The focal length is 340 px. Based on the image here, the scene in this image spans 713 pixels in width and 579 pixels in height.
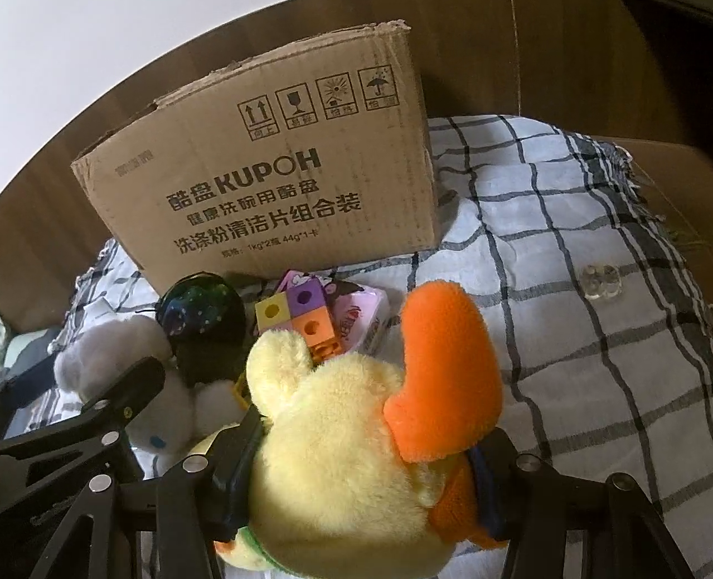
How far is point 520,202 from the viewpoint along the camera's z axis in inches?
9.70

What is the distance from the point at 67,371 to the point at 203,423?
0.084 metres

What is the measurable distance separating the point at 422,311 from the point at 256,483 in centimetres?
6.0

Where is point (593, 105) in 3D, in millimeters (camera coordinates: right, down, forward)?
(295, -238, 311)

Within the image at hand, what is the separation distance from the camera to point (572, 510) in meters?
0.057

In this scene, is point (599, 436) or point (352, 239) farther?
point (352, 239)

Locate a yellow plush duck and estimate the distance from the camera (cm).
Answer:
(345, 455), 7.0 cm

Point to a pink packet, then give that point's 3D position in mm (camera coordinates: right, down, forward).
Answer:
(362, 316), at (3, 15, 190)

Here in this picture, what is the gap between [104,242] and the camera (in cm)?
49.4

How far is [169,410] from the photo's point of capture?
159mm

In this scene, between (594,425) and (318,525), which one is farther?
(594,425)

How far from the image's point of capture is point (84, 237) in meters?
0.482

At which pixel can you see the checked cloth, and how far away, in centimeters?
[607, 371], 14.7 centimeters

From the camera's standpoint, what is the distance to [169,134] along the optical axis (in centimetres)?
16.3

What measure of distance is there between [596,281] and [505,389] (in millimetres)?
100

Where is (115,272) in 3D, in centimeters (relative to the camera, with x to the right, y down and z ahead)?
(-29.2, -2.5, 34.3)

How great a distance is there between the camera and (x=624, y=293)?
17.3 cm

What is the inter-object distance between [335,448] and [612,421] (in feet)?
0.493

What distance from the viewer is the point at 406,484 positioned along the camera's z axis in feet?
0.225

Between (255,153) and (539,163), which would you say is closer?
(255,153)
